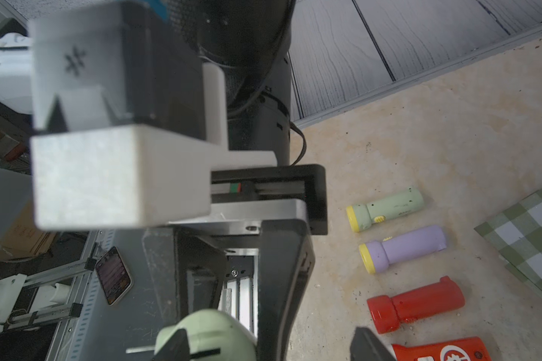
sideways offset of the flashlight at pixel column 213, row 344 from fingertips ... left 0.023 metres
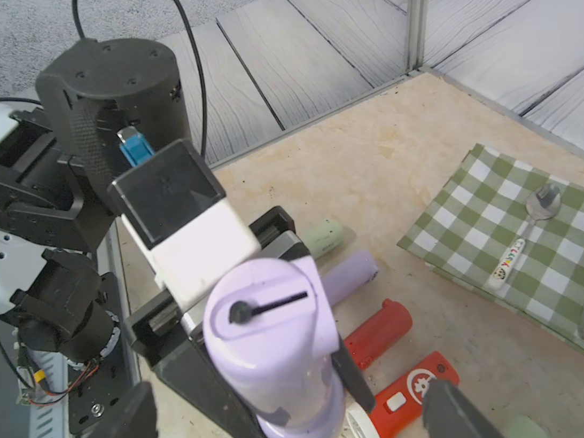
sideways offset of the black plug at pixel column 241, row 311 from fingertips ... left 0.015 metres
